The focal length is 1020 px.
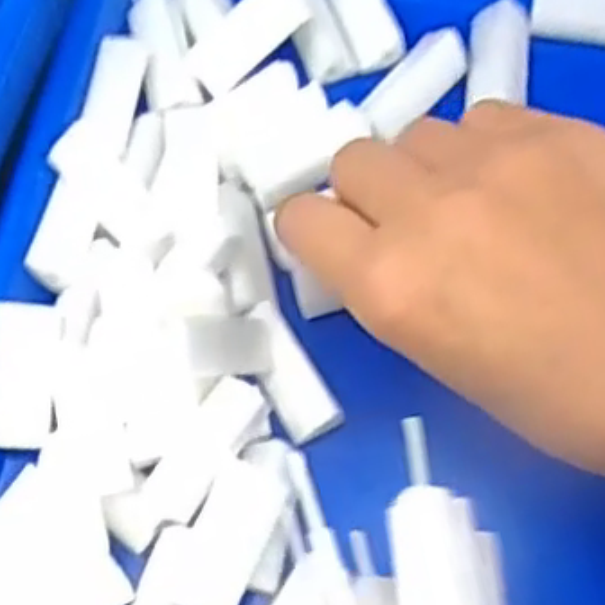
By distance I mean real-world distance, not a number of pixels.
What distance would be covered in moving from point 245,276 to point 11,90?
104 millimetres

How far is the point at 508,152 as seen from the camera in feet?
0.870

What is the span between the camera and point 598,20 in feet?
1.289

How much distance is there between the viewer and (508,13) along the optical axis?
38.3 centimetres

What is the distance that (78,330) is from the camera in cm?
32.6

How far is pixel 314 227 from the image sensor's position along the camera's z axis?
0.289 m

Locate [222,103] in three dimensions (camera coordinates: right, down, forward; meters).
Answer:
(-0.029, -0.071, 0.367)

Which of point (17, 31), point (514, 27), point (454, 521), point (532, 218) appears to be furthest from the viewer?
point (514, 27)

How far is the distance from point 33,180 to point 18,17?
5.9 centimetres

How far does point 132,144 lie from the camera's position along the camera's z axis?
353mm

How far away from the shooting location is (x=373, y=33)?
1.259 ft

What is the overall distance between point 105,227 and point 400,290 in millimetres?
125

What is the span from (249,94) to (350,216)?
0.104m

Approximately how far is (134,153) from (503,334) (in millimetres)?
157

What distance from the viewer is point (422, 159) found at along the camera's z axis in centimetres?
28.4

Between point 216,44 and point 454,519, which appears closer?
point 454,519

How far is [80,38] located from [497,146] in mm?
172

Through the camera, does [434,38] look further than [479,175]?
Yes

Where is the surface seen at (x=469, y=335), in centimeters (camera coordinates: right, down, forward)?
(4.1, 0.8, 25.4)

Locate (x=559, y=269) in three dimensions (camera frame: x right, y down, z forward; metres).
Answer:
(0.061, -0.008, 0.251)

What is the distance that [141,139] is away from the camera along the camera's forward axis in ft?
1.163

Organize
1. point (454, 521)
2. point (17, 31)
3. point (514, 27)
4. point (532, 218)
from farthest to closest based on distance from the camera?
point (514, 27) → point (17, 31) → point (532, 218) → point (454, 521)
